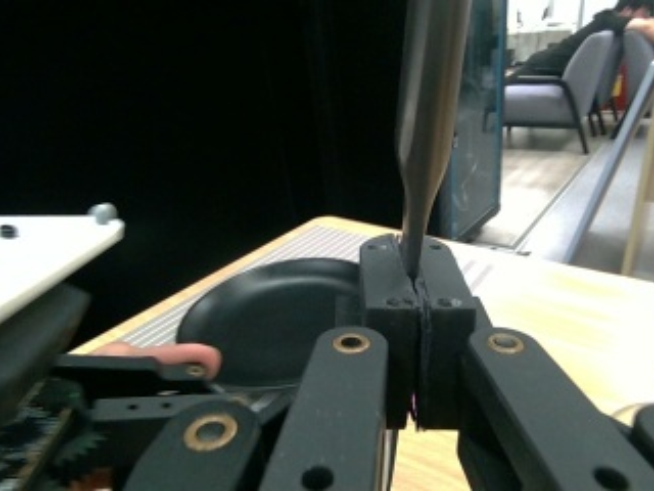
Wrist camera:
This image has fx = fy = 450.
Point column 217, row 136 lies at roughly 133.0 cm from the camera.
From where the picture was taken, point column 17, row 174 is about 98.9 cm away.
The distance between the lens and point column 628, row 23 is 290.3 cm.
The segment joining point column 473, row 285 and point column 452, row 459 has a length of 22.6 cm.
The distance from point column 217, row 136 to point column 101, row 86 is 33.4 cm.
